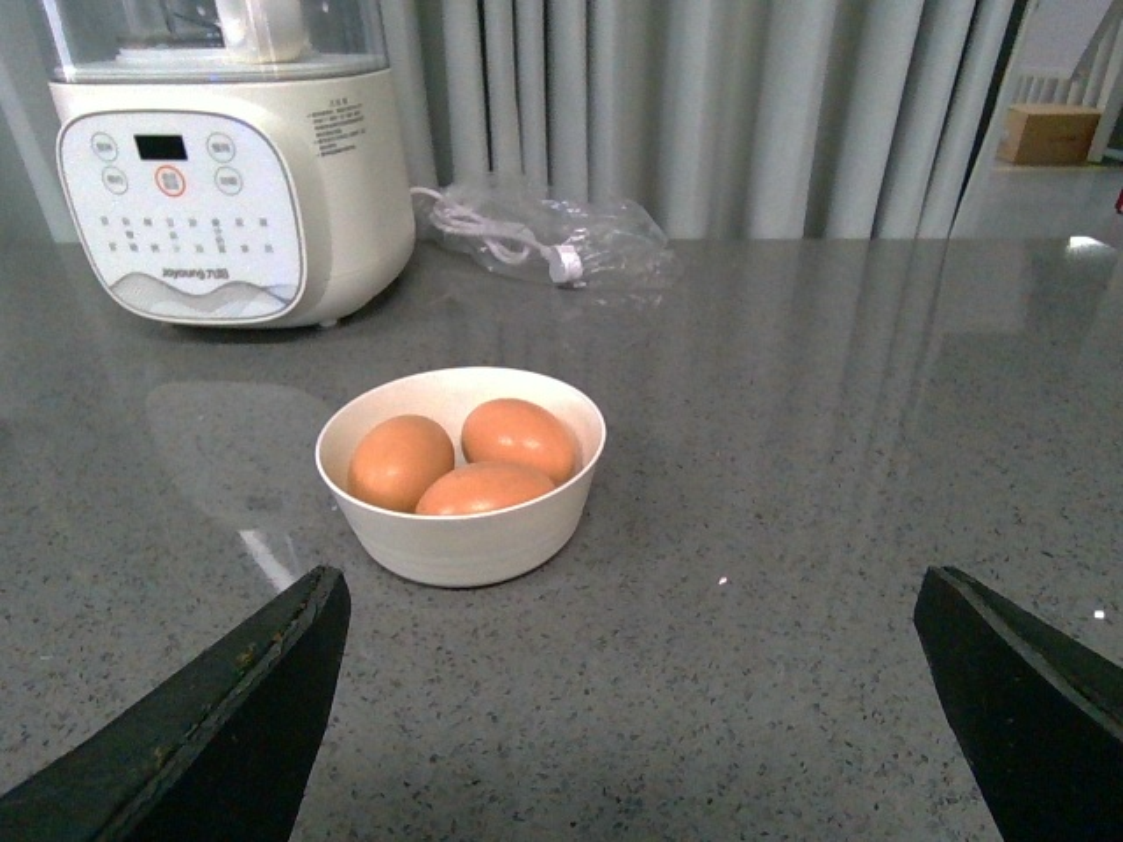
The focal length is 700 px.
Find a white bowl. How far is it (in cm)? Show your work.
Location: (450, 551)
Edge pixels: (323, 477), (592, 477)
Apparent size = 592 − 323 = 269 px
Physical size ≈ 10.3 cm
Depth = focal length × physical size ÷ apparent size = 700 × 10.3 ÷ 269 = 26.8 cm
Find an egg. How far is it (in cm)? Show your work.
Location: (516, 430)
Edge pixels: (465, 423), (577, 451)
Apparent size = √((577 − 465)² + (451 − 423)²) = 115 px
Physical size ≈ 5.1 cm
Depth = focal length × physical size ÷ apparent size = 700 × 5.1 ÷ 115 = 31.0 cm
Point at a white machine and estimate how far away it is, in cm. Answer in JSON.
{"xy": [232, 158], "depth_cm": 40.0}
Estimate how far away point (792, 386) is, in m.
0.417
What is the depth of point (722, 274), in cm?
59.7
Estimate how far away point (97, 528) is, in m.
0.305
